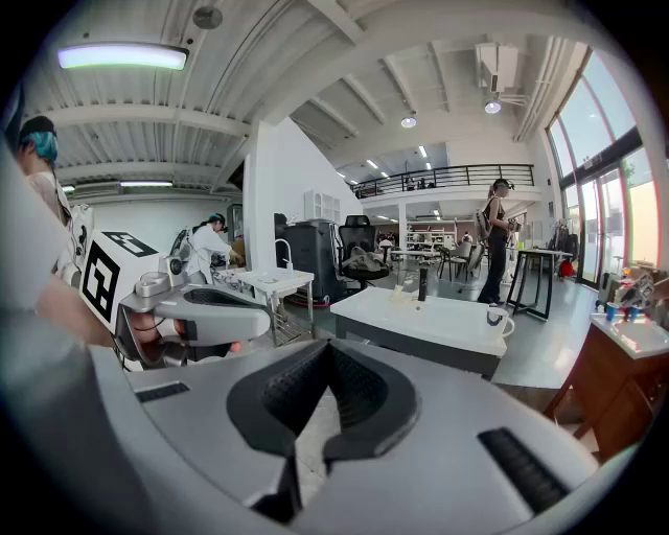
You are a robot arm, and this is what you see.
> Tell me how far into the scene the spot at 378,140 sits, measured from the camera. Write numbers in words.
nineteen feet
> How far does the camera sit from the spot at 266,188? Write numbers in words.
six feet
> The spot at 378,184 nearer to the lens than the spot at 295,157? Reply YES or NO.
NO
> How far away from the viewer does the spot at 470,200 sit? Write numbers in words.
fourteen feet
